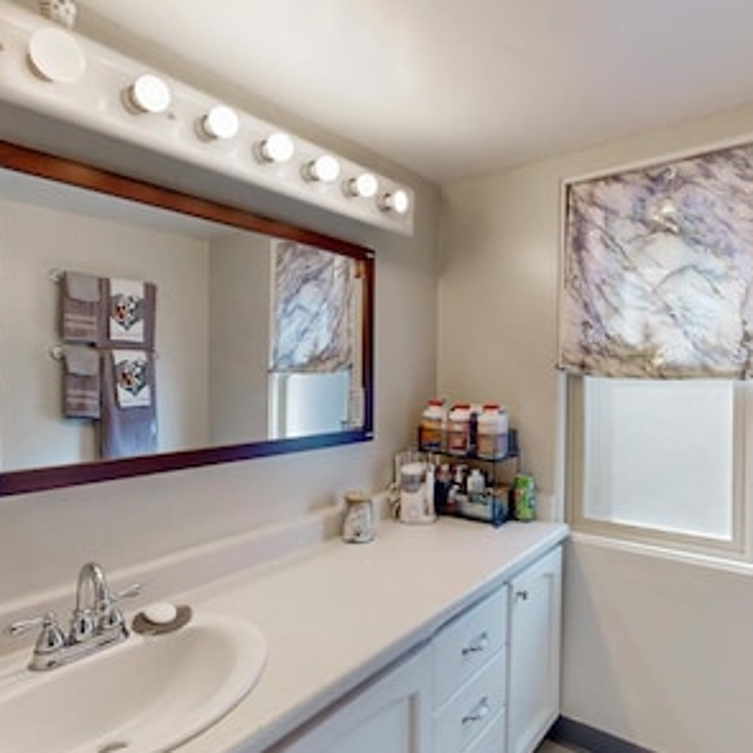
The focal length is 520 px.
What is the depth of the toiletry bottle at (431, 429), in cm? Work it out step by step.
Edges: (434, 399), (430, 452)
Physical span ~ 20.9 cm
Apparent span = sqrt((434 - 430)**2 + (452 - 399)**2) = 53 px
Depth = focal length * physical span / apparent span = 520 * 20.9 / 53 = 205.1 cm
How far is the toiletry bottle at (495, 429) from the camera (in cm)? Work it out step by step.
Edges: (494, 404), (494, 461)
Physical span ~ 20.9 cm
Apparent span = 461 - 404 = 57 px
Depth = focal length * physical span / apparent span = 520 * 20.9 / 57 = 190.7 cm
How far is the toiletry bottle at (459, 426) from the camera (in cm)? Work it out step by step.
Edges: (460, 403), (458, 456)
Physical span ~ 20.0 cm
Apparent span = sqrt((460 - 458)**2 + (456 - 403)**2) = 53 px
Depth = focal length * physical span / apparent span = 520 * 20.0 / 53 = 196.2 cm
